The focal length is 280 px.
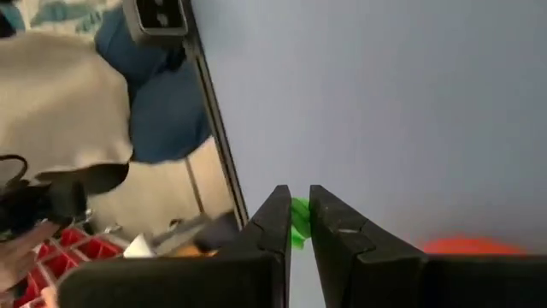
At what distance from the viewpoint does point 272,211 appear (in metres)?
0.079

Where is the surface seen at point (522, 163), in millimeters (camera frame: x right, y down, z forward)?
(121, 5, 132)

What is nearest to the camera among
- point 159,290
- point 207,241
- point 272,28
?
point 159,290

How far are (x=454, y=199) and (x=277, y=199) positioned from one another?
0.124 m

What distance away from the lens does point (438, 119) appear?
0.497 feet

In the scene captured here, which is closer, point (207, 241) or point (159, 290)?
point (159, 290)

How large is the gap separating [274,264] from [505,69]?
148 millimetres

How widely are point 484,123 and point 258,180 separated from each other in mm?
183

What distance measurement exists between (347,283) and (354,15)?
156 mm

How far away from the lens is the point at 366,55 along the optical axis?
0.168m

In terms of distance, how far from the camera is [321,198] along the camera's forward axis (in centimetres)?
8.9

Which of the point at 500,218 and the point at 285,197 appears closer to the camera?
the point at 285,197

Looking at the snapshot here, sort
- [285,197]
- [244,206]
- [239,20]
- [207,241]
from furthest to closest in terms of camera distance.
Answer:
[207,241]
[244,206]
[239,20]
[285,197]

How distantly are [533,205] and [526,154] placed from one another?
0.026 metres

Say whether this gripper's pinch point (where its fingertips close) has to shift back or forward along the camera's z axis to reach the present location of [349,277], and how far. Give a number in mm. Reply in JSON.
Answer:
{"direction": "back", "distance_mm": 45}

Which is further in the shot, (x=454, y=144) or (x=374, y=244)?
(x=454, y=144)

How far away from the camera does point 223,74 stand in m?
0.263

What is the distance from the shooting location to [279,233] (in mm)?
67

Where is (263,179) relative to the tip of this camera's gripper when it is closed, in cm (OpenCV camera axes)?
(-1.7, 0.6, 15.5)

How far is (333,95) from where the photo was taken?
191mm

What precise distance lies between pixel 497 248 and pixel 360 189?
8.0 centimetres

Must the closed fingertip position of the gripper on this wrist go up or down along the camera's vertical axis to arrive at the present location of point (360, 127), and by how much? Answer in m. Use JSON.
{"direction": "up", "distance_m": 0.036}

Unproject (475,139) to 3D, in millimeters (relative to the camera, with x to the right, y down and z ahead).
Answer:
(106, -7, 142)

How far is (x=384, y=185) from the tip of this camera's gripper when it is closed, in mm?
98

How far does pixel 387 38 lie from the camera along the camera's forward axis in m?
0.157

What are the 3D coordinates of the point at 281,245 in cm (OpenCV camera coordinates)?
(0.2, 2.0, 6.1)

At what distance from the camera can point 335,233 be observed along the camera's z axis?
0.071 meters
